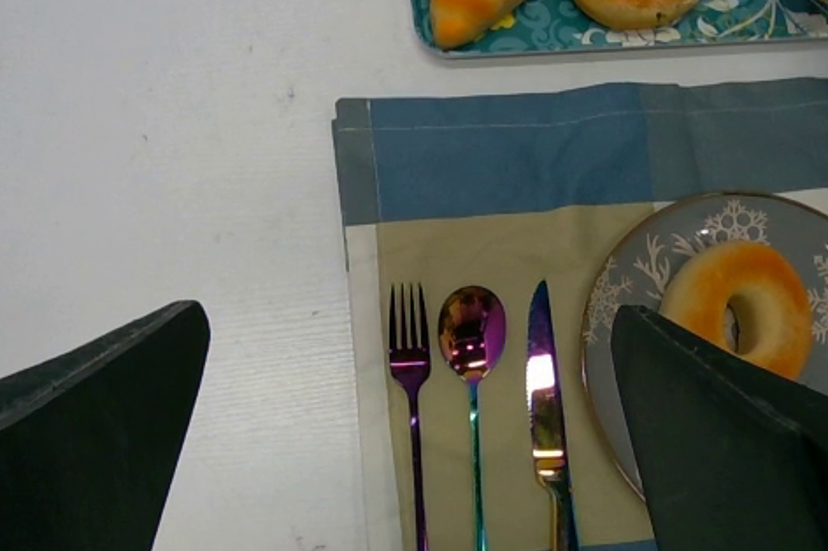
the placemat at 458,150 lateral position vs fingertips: right by 0.7 inches
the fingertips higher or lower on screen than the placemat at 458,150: lower
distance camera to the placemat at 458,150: 17.2 inches
